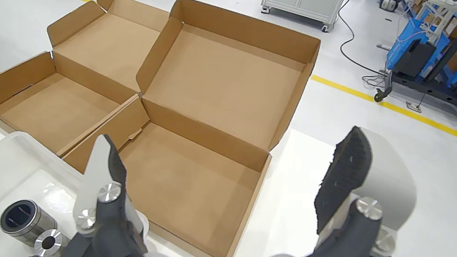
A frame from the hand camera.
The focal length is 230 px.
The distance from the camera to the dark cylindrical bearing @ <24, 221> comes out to 32.3 centimeters.
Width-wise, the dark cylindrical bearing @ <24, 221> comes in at 6.2 centimeters.
